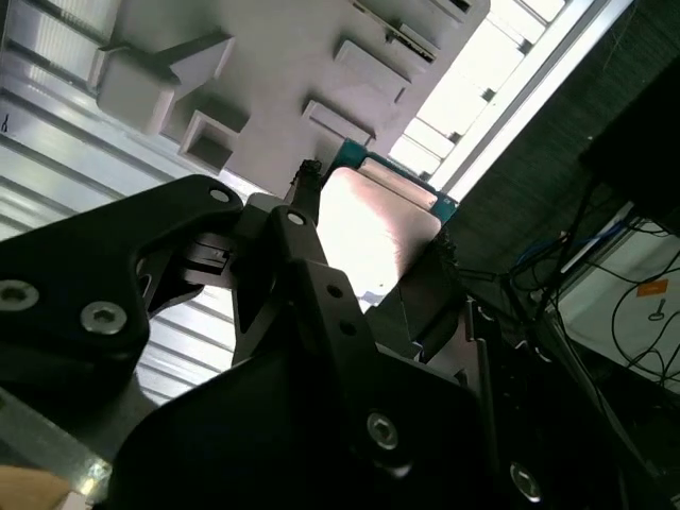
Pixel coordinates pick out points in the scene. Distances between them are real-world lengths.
What's the length of the vector from the point at (309, 136) to the point at (496, 464)? About 0.301 m
Measured from the camera, is the point at (309, 136) farther than the point at (350, 289)? Reply YES or NO. YES
From the point at (69, 149), how far is the point at (664, 96)? About 1.304 m
Depth of the point at (664, 96) from the viewer? About 1.055 m
From where the camera sits, does the point at (417, 112) lie nearer than the point at (678, 378)? Reply YES or NO. YES
